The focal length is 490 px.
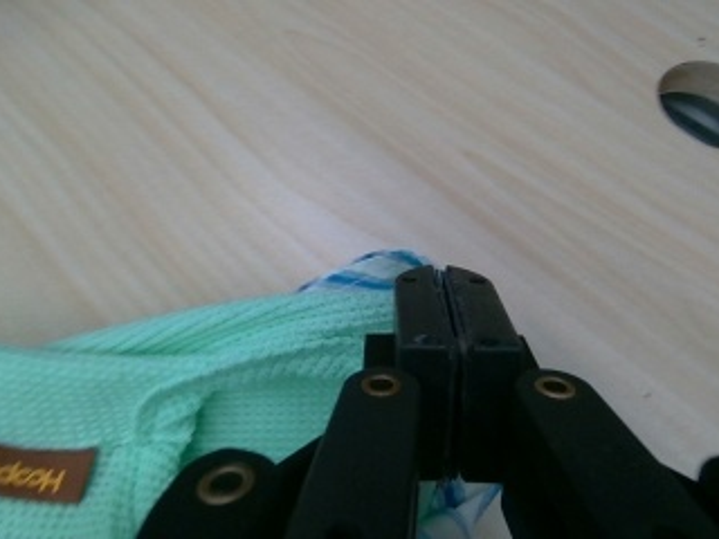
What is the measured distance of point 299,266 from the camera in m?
0.169

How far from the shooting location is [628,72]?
20.2 centimetres

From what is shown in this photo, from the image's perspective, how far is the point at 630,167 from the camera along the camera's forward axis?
18.2 cm

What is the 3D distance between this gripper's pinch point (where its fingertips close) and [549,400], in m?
0.050

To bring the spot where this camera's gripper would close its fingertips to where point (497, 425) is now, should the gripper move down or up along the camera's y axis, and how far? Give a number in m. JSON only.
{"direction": "down", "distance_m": 0.018}

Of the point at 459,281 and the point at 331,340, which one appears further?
the point at 331,340

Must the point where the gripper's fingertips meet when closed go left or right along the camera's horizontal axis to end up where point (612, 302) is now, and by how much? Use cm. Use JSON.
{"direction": "right", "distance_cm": 6.9}

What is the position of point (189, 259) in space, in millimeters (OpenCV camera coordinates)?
(-58, -3, 171)

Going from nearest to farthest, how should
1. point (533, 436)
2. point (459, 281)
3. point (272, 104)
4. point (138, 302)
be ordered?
point (533, 436), point (459, 281), point (138, 302), point (272, 104)

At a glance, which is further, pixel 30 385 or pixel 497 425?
pixel 30 385

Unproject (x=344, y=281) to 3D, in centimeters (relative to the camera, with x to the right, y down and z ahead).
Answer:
(-0.5, 0.4, 16.2)

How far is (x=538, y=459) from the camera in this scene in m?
0.060

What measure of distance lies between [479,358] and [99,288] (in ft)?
0.461

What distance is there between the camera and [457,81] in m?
0.202

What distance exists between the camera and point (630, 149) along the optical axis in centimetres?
18.5

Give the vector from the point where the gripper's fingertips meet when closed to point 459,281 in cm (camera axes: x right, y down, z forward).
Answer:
(0.4, -0.4, -1.4)

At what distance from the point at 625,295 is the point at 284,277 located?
116 mm

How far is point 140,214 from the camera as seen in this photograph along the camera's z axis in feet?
0.588

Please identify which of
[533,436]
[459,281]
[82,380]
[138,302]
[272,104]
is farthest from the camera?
[272,104]

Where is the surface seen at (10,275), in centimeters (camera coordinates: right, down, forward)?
(-11.7, 0.2, 17.1)

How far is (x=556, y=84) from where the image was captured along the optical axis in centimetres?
20.0

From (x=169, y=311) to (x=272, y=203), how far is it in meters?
0.051

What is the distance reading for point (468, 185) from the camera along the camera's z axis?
0.181 m

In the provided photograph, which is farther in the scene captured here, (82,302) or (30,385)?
(82,302)

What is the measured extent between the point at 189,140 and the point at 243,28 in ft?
0.210

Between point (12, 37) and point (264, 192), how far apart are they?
0.462 ft

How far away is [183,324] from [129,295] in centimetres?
3.6
